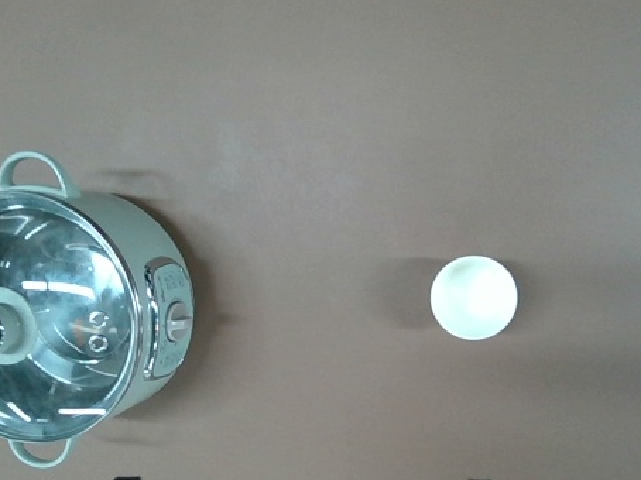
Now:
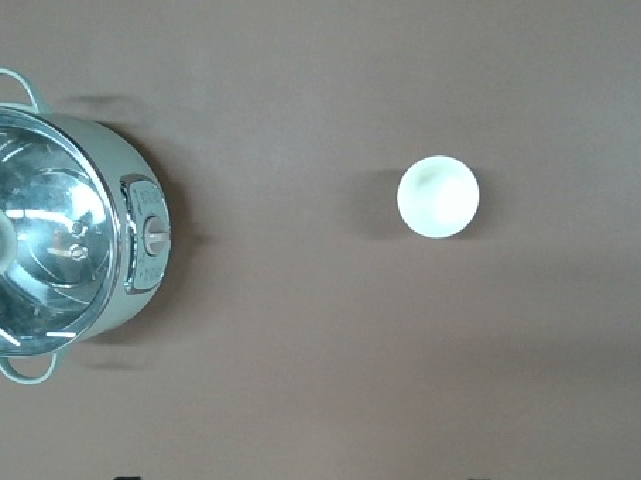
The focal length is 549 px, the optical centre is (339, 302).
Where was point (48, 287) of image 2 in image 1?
[69, 362]
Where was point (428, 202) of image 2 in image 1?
[463, 301]
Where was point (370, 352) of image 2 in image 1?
[395, 443]
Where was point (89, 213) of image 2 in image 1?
[113, 288]
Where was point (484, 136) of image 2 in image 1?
[523, 227]
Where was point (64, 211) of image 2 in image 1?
[88, 283]
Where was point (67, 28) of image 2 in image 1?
[101, 104]
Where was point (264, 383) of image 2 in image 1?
[283, 468]
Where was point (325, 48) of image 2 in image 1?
[360, 133]
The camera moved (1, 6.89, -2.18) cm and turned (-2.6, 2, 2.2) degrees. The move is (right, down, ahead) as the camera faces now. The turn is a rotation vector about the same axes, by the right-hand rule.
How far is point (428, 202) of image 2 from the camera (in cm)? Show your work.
Match in image 1: (463, 301)
Lens distortion: small
With the camera's turn undone = (463, 301) rotated by (2.6, -2, -2.2) degrees = (443, 272)
Parallax in y = 272 − 202 = 70 px
Pixels from centre = 272 − 302 = -30 px
Depth = (focal length × move down − pixels from centre × move ahead) / parallax = (549 × 6.89 − (-30) × (-2.18)) / 70 = (3782.61 − 65.4) / 70 = 3717.21 / 70 = 53.1 cm
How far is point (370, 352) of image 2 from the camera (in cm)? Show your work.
Match in image 1: (395, 443)
Lens distortion: small
With the camera's turn undone = (395, 443) rotated by (2.6, -2, -2.2) degrees = (380, 414)
Parallax in y = 414 − 352 = 62 px
Pixels from centre = 414 − 302 = 112 px
Depth = (focal length × move down − pixels from centre × move ahead) / parallax = (549 × 6.89 − 112 × (-2.18)) / 62 = (3782.61 − (-244.16)) / 62 = 4026.77 / 62 = 64.9 cm
